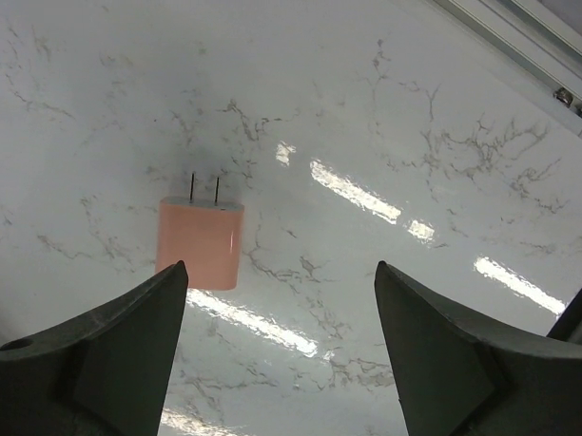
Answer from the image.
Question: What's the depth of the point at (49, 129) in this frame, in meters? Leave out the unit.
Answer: 0.188

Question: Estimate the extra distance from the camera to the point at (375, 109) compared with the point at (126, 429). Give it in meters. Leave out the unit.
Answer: 0.113

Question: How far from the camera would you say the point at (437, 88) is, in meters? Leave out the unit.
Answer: 0.206

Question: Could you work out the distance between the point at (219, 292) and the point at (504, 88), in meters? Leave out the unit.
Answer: 0.201

